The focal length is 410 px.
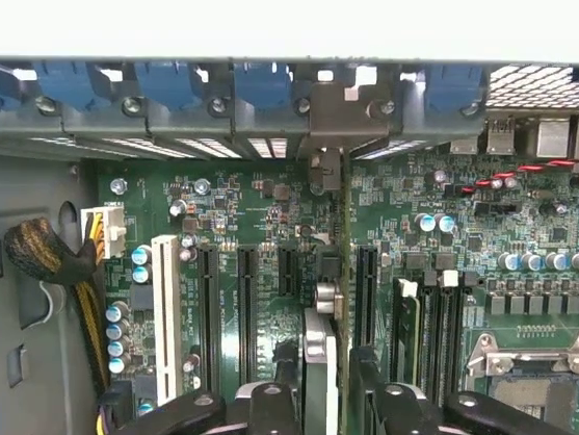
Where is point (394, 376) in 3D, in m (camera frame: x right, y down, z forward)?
(0.056, 0.085, 0.213)

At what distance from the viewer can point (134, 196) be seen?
0.683ft

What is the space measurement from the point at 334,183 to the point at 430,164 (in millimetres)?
90

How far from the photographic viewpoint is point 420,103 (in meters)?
0.10

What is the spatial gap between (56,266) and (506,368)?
0.22 m

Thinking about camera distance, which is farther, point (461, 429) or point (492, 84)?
point (492, 84)

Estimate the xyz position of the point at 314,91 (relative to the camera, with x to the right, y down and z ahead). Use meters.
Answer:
(0.006, -0.030, 0.098)

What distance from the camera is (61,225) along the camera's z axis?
0.19 m

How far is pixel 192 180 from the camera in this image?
208 millimetres

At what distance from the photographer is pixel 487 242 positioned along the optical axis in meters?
0.21

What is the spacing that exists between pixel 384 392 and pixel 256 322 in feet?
0.38

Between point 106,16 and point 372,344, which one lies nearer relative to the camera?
point 106,16

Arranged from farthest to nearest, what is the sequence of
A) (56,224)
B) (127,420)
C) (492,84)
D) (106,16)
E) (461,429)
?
(127,420) → (56,224) → (492,84) → (461,429) → (106,16)

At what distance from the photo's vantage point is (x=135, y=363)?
0.21m

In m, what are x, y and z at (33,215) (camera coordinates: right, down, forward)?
(-0.103, -0.001, 0.166)

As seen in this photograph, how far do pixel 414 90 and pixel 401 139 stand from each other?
16mm

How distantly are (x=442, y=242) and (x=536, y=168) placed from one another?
2.33 inches

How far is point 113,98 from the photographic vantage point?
97 mm

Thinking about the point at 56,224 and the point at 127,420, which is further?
the point at 127,420

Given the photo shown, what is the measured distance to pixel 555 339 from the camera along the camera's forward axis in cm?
21.6

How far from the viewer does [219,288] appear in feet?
0.70

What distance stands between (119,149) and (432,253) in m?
0.16

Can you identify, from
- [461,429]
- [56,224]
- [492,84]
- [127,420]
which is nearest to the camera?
[461,429]
